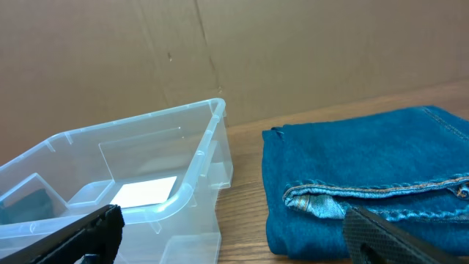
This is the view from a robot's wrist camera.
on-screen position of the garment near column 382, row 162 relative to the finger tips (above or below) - above
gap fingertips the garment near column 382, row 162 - 280 millimetres
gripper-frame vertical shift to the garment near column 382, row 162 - 90 millimetres down
